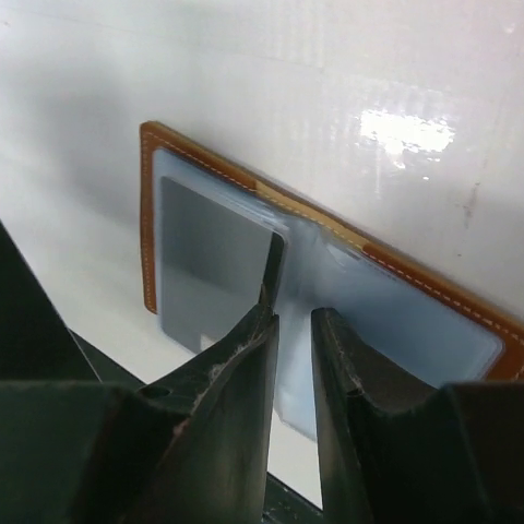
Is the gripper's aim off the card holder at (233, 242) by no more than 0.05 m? Yes.
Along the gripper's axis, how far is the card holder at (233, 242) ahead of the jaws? 0.022 m.
